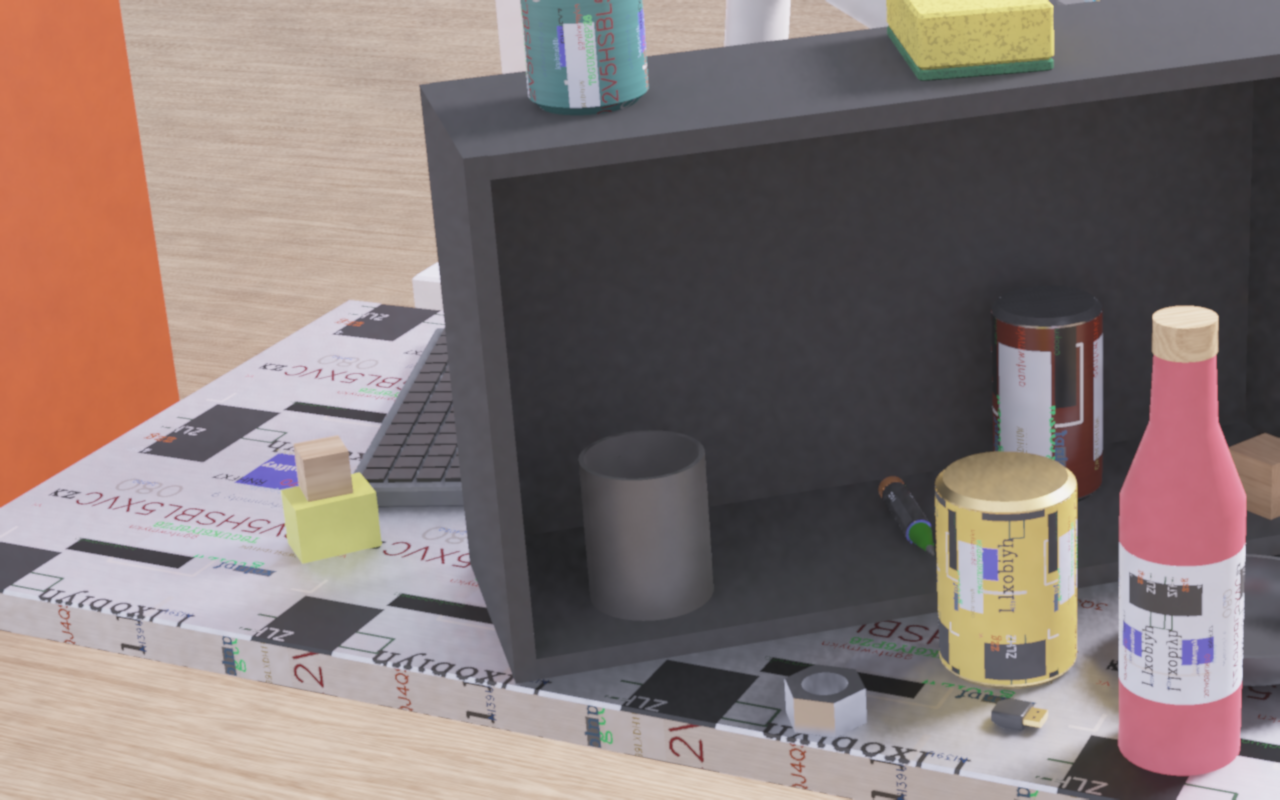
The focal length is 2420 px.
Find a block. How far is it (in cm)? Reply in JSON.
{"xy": [331, 522], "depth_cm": 149.6}
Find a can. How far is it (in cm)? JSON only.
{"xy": [1049, 378], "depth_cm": 143.5}
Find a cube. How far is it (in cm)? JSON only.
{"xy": [323, 468], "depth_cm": 149.0}
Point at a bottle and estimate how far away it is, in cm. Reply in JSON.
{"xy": [1181, 565], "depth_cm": 115.5}
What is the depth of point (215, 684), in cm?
267.1
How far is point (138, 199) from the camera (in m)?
3.031
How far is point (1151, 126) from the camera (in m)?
1.480
